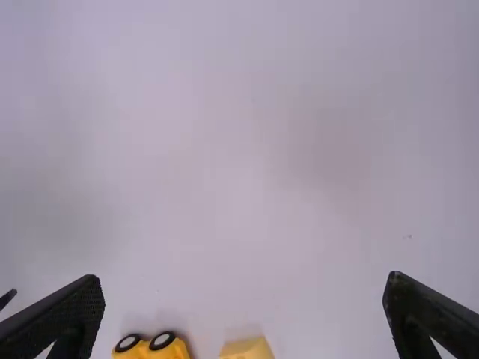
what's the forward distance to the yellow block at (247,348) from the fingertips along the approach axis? 11.5 cm forward.
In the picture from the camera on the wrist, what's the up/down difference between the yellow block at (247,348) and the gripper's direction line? Go 19.7 cm down.
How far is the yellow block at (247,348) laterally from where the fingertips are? Approximately 0.6 cm right.
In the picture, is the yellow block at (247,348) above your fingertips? No.
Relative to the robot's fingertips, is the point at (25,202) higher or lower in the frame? In the frame, the point at (25,202) appears higher than the robot's fingertips.
